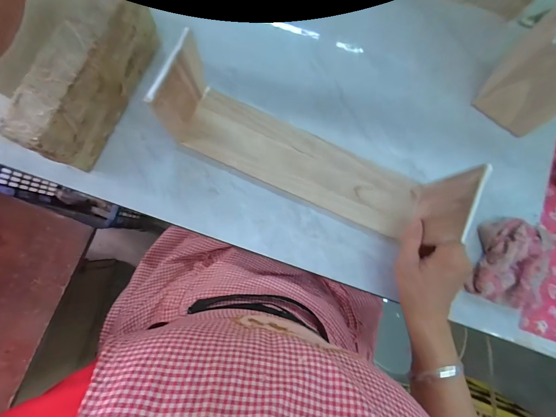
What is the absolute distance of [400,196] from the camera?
0.396 metres

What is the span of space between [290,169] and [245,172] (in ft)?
0.196

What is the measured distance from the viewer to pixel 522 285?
0.376 metres

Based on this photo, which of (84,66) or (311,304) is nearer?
(84,66)

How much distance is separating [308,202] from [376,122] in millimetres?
151

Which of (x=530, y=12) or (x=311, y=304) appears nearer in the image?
(x=311, y=304)

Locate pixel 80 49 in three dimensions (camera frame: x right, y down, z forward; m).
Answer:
(-0.196, -0.158, 0.290)

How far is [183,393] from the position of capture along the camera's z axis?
0.153 metres

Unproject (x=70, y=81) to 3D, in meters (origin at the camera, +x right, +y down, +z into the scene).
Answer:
(-0.203, -0.125, 0.286)

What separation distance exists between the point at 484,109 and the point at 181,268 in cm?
49.4

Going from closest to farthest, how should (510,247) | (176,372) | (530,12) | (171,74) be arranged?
(176,372) → (171,74) → (510,247) → (530,12)

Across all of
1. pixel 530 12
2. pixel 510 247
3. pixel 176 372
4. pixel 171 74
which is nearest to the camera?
pixel 176 372

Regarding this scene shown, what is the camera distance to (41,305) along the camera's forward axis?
0.569 m

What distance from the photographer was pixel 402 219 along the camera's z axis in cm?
39.0

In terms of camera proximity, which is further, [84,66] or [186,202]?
[186,202]

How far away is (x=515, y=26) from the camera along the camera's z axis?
455mm

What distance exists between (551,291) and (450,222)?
0.252m

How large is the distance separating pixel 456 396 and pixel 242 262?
0.289 meters

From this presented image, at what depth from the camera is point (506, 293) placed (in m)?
0.382

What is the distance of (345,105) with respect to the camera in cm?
41.4

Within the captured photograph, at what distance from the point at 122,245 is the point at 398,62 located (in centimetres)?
102.9

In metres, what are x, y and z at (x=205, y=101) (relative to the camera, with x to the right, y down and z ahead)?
(-0.098, -0.145, 0.394)

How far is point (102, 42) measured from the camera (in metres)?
0.300
